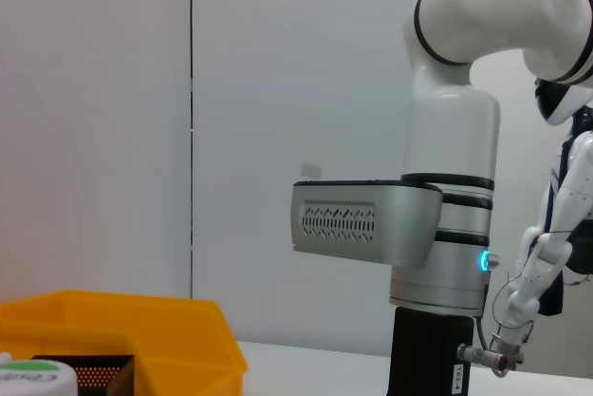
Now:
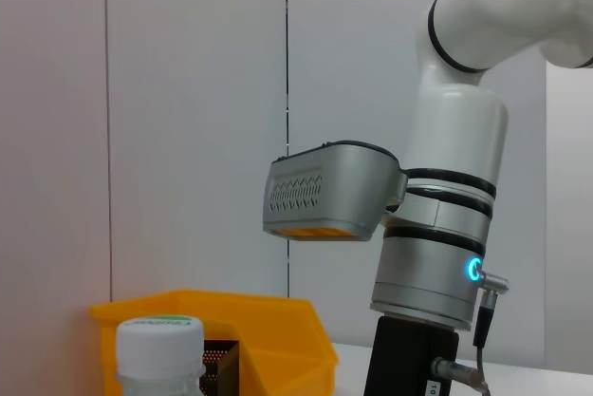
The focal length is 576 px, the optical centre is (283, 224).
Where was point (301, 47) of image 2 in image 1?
[205, 24]
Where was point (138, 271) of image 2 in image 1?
[15, 270]
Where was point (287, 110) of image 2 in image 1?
[190, 94]
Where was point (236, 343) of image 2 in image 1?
[131, 358]
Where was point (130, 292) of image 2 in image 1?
[4, 296]
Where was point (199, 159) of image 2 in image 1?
[89, 141]
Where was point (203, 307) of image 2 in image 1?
[93, 310]
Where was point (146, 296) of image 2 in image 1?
[24, 300]
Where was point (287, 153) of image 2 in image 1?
[191, 139]
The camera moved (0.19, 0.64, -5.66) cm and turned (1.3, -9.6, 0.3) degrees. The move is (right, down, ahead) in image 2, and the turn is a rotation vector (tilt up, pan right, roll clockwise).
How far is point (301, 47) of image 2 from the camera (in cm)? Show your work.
In image 1: (205, 24)
Lens distortion: small
Corrected for the turn = (205, 24) rotated by (-1.3, 9.6, -0.3) degrees = (301, 40)
Shift in y = 40 - 47 = -7 px, too small to triangulate
Estimated depth ≈ 96.1 cm
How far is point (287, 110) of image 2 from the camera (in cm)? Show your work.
In image 1: (190, 94)
Lens distortion: small
Corrected for the turn = (190, 94) rotated by (-1.3, 9.6, -0.3) degrees = (287, 109)
Shift in y = 109 - 110 = -1 px, too small to triangulate
Estimated depth ≈ 97.8 cm
